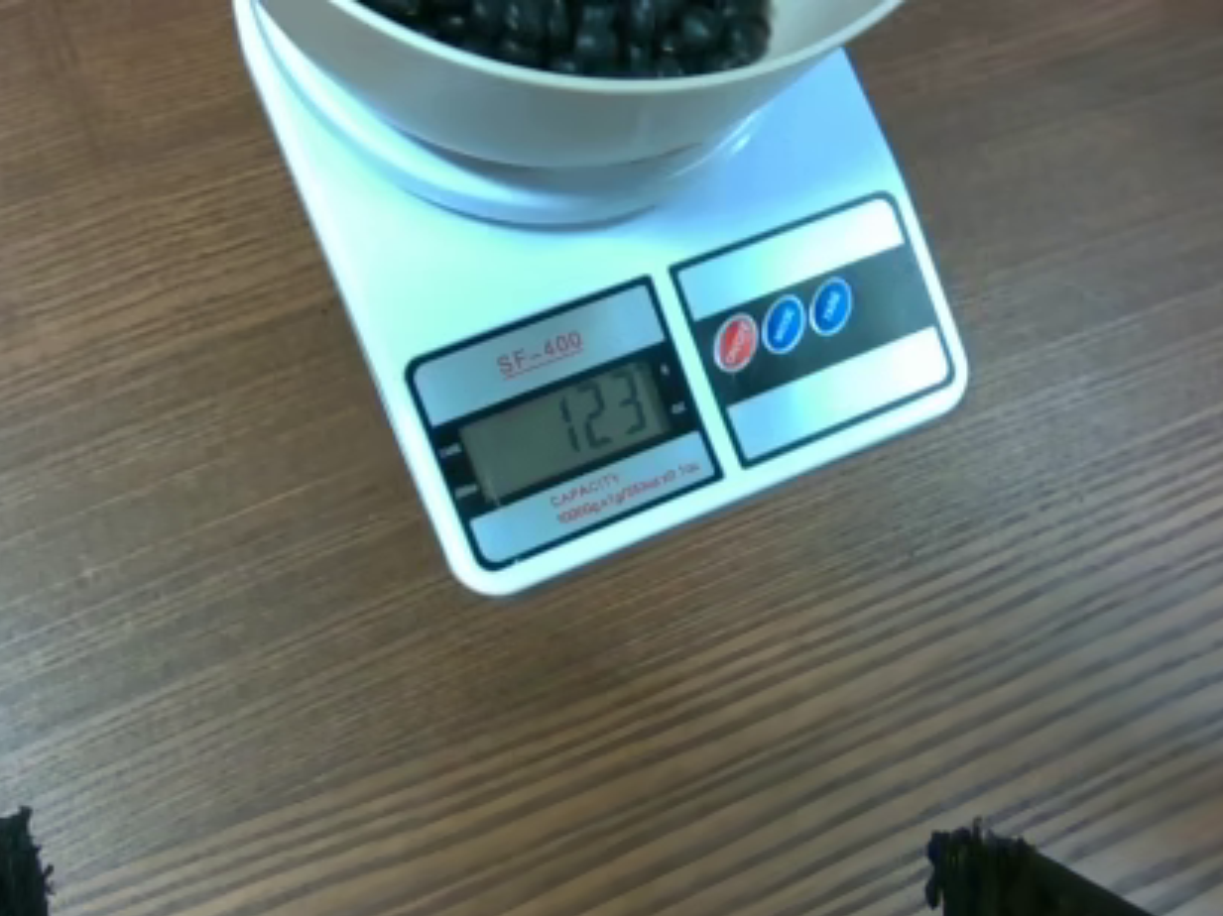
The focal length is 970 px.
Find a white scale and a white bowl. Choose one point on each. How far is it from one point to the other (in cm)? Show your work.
White scale: pixel (653, 328), depth ≈ 24.6 cm
White bowl: pixel (501, 114), depth ≈ 17.6 cm
Difference across the image ≈ 4.5 cm
Depth difference = 24.6 - 17.6 = 7.0 cm
Distance = sqrt(difference across the image^2 + depth difference^2) = sqrt(4.5^2 + 7.0^2) = 8.3 cm
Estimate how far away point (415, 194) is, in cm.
23.8
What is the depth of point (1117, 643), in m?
0.277
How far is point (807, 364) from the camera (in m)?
0.253
